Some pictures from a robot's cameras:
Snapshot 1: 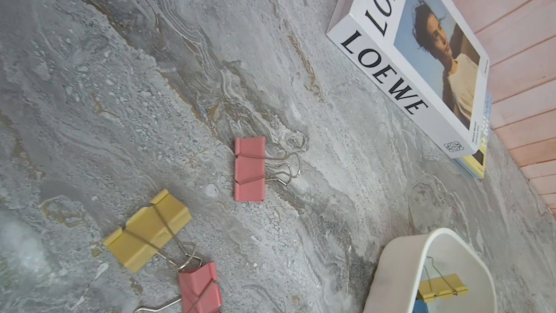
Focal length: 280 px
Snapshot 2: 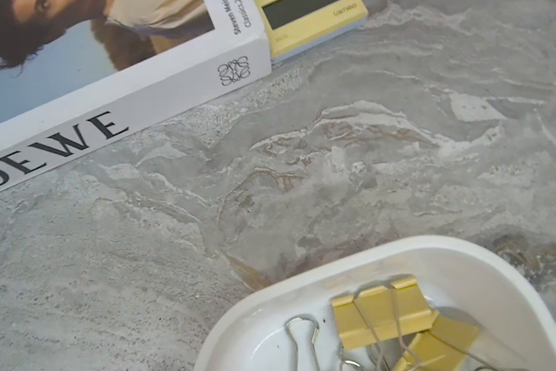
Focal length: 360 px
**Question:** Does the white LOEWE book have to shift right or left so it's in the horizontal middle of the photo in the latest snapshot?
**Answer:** right

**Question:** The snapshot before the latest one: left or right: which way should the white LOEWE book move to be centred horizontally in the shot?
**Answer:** left

